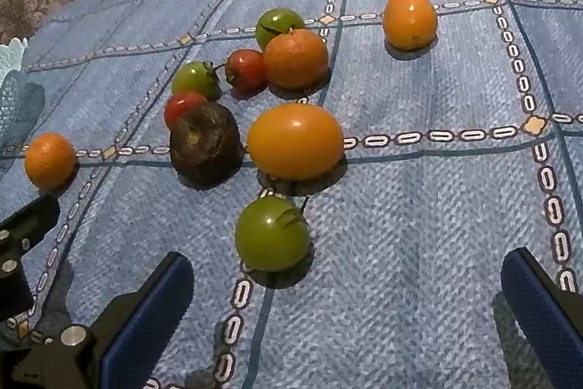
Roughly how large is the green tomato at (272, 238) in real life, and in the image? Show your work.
Physical size ≈ 2.8 cm
Edges: (247, 205), (294, 265)
Size in the image = √((294 - 247)² + (265 - 205)²) = 76 px
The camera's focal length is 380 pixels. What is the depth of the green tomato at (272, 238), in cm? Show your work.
Depth = focal length × physical size / size in the image = 380 × 2.8 / 76 = 14.0 cm
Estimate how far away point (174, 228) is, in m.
0.17
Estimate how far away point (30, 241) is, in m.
0.13
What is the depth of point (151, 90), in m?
0.26
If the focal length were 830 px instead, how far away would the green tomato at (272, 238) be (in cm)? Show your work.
Depth = focal length × physical size / size in the image = 830 × 2.8 / 76 = 30.6 cm
